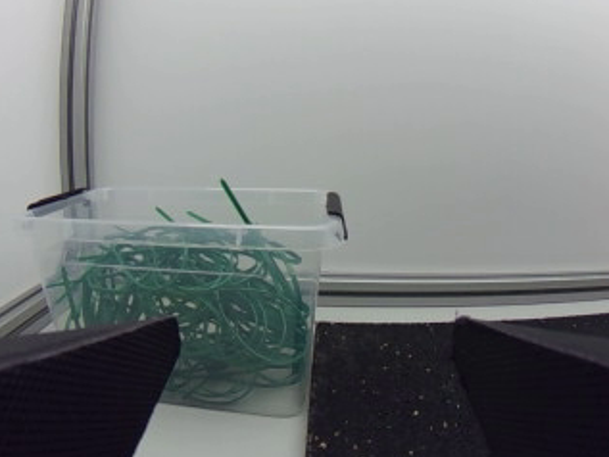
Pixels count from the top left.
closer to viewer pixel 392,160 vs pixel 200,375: pixel 200,375
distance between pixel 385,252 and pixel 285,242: 36.7 cm
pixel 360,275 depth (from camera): 62.7 cm
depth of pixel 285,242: 29.9 cm
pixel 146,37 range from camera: 58.0 cm
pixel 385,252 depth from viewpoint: 64.0 cm
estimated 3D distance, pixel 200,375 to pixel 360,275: 32.9 cm
